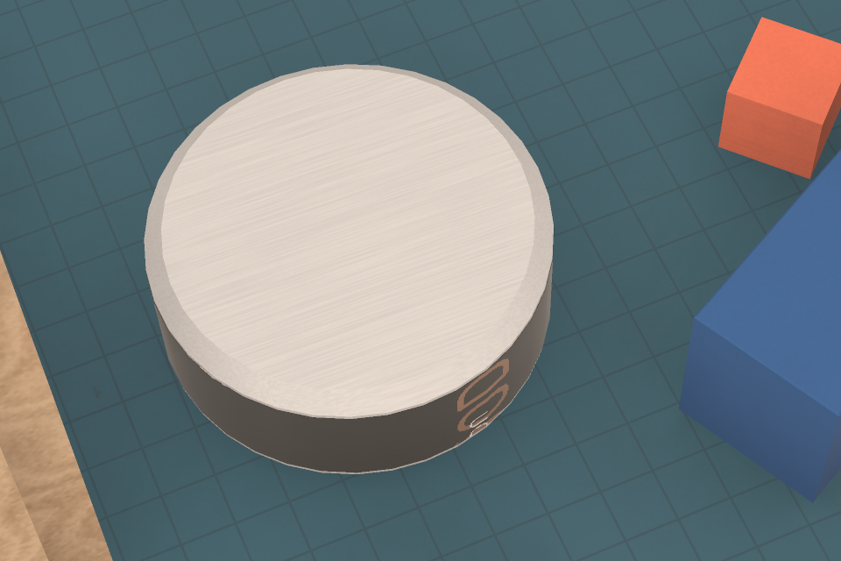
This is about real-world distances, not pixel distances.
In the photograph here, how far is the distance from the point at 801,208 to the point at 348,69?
0.101 m

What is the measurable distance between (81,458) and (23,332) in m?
0.118

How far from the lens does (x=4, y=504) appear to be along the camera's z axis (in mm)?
393

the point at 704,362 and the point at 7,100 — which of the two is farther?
the point at 7,100

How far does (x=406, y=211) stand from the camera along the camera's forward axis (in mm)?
471

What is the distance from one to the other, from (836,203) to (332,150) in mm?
105

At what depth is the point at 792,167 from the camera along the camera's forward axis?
1.683 ft

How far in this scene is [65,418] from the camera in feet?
1.603

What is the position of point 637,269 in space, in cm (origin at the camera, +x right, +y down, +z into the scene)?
(4.8, -0.2, 50.3)

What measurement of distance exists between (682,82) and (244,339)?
13.2 centimetres

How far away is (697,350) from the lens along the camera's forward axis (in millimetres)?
460

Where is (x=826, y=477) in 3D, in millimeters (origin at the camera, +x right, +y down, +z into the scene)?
(83, 40, 469)

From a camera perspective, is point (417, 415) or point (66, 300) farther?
point (66, 300)

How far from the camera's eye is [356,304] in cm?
46.0

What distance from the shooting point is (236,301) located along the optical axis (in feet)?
1.514

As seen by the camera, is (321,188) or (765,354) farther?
(321,188)

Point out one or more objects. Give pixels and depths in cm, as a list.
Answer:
- block (783, 98): 49.8 cm

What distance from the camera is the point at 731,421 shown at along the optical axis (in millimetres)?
473
